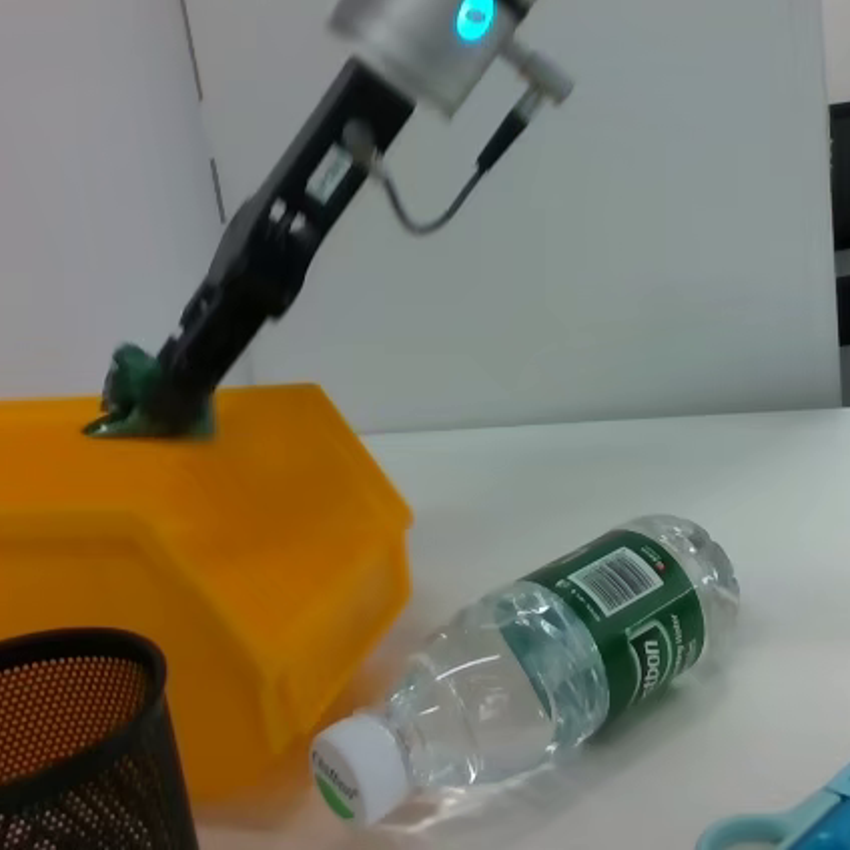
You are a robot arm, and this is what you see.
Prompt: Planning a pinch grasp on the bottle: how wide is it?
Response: 5.8 centimetres

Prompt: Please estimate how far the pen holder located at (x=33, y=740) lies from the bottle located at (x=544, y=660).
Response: 16.4 centimetres

